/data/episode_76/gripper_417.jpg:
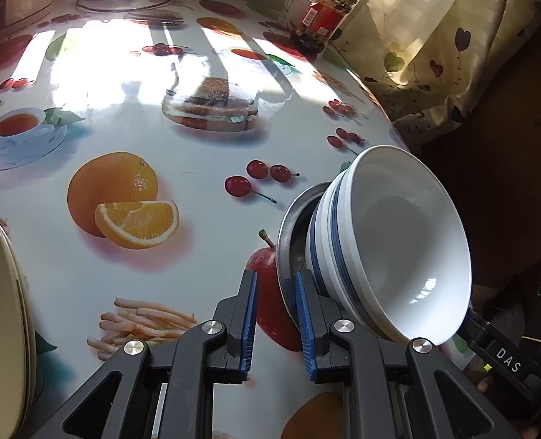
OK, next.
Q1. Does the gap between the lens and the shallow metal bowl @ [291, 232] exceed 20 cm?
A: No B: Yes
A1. A: No

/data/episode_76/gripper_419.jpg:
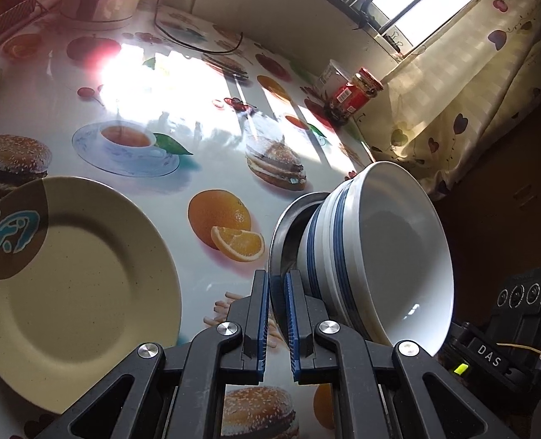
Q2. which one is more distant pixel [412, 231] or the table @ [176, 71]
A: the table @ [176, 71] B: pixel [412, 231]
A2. A: the table @ [176, 71]

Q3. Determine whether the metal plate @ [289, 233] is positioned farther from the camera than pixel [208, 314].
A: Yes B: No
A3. B: No

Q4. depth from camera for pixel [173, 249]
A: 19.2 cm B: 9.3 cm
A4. A: 19.2 cm

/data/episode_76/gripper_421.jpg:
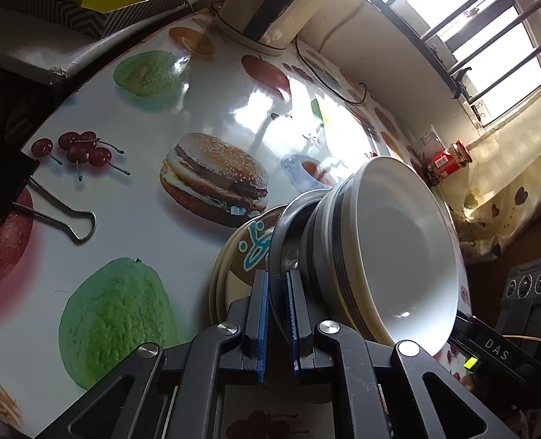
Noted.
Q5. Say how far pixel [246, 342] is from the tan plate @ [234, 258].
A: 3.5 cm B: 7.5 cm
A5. B: 7.5 cm

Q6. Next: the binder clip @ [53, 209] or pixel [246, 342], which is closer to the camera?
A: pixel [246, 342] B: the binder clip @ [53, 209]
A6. A: pixel [246, 342]

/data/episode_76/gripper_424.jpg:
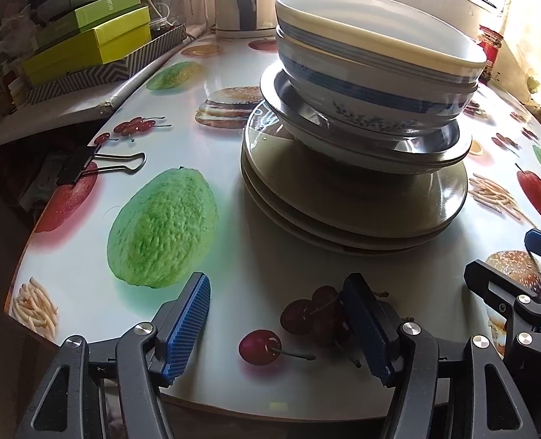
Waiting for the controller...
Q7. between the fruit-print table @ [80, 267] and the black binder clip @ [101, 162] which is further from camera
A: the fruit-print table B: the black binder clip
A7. B: the black binder clip

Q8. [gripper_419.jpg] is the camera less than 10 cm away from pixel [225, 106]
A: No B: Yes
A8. A: No

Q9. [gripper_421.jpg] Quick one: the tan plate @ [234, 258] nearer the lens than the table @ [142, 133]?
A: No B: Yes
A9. B: Yes

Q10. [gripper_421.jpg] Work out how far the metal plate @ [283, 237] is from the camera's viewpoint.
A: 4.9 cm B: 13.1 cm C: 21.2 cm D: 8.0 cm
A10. B: 13.1 cm

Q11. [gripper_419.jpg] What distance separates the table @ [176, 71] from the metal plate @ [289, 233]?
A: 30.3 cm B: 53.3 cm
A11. A: 30.3 cm

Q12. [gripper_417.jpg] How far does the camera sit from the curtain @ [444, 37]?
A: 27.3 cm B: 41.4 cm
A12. B: 41.4 cm

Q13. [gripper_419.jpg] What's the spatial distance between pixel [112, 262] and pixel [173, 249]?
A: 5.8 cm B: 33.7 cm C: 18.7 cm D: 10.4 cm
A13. A: 5.8 cm

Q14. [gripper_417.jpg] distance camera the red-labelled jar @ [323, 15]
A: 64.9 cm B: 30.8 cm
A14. B: 30.8 cm

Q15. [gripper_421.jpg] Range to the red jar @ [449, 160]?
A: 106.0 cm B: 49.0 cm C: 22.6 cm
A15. B: 49.0 cm

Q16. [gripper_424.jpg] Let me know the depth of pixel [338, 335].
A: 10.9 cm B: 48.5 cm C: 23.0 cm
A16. A: 10.9 cm

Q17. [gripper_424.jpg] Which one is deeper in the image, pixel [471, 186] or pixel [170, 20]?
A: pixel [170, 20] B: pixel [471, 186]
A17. A: pixel [170, 20]

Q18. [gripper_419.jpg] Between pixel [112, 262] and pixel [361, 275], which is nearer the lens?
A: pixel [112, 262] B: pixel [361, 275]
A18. B: pixel [361, 275]

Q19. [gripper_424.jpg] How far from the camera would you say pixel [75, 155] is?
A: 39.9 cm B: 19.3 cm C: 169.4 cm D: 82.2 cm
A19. B: 19.3 cm

